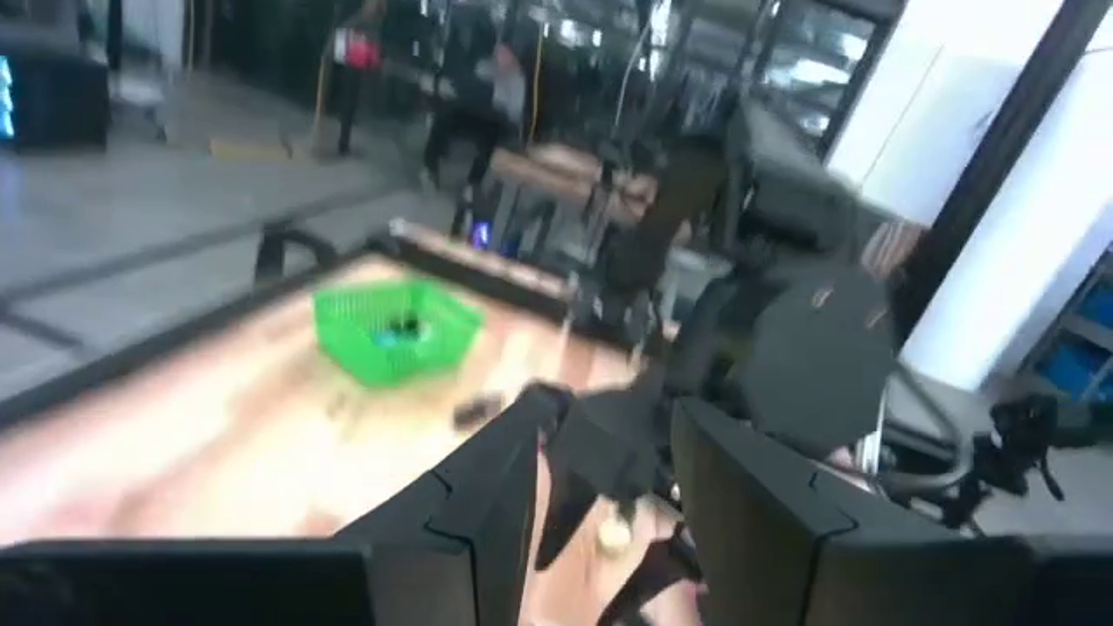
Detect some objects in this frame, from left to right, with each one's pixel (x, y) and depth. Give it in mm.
- small black object: [409, 327], 646 mm
- green plastic basket: [459, 327], 593 mm
- blue plastic bin: [1072, 367], 3744 mm

